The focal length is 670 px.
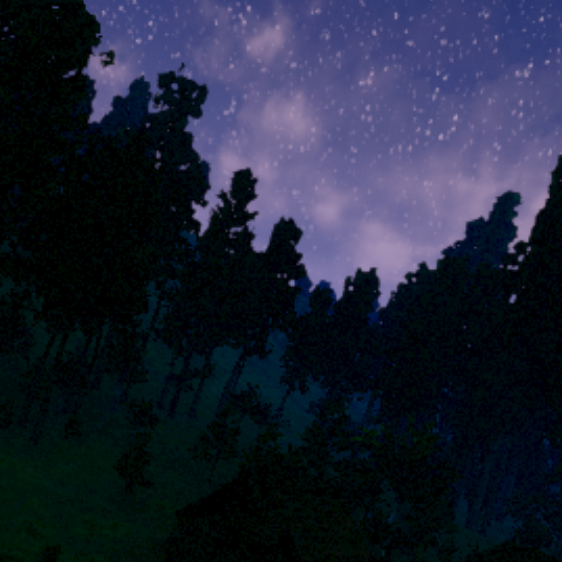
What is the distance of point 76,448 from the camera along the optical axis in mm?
62724

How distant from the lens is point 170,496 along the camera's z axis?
60299 mm

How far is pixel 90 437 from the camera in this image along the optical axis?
6702 centimetres

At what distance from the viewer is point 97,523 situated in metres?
43.9

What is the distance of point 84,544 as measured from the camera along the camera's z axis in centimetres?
3954

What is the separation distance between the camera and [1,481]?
45.8m
